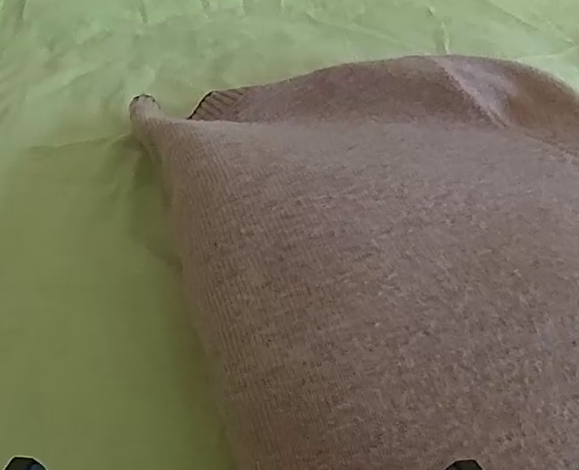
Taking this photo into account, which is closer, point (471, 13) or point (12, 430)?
point (12, 430)

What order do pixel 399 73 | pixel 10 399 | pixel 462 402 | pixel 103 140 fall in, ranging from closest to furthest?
pixel 462 402
pixel 10 399
pixel 399 73
pixel 103 140

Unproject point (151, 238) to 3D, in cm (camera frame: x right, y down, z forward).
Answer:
(-6.7, 0.1, 26.7)

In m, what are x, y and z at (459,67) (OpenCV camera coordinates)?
(0.097, -0.098, 0.299)

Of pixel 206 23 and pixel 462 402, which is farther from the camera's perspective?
pixel 206 23

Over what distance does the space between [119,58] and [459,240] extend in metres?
0.33

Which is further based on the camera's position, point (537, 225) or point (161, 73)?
point (161, 73)

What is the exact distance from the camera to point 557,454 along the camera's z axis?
5.45 inches

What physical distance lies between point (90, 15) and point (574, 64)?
1.388 ft

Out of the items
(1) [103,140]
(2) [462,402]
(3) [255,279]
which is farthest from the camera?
(1) [103,140]

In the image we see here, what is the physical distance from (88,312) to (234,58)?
23.6 centimetres

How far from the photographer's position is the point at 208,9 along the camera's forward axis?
45.9 centimetres

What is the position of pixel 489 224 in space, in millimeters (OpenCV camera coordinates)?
(73, -5, 195)

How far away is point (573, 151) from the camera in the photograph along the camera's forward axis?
24.0cm

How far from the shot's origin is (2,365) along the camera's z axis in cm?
21.3

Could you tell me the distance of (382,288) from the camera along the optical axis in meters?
0.17

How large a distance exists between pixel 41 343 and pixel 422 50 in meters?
0.34

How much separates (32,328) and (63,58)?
27.8 centimetres

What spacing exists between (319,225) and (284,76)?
0.21 m

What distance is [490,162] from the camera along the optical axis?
0.742ft

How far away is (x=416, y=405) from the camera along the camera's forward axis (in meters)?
0.14

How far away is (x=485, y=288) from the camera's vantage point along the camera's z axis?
0.566 ft

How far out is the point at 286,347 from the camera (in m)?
0.16
